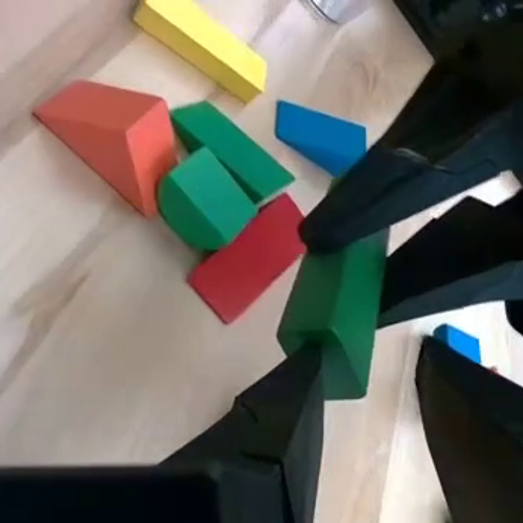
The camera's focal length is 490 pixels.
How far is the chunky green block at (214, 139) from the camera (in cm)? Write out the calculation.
Physical size ≈ 6.1 cm
Opposite edges: (178, 109), (277, 191)
Size in pixels = √((277 - 178)² + (191 - 109)²) = 129 px
Distance = focal length × physical size / size in pixels = 490 × 6.1 / 129 = 23.2 cm
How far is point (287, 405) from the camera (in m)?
0.073
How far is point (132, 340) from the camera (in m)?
0.191
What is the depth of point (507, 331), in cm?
45.1
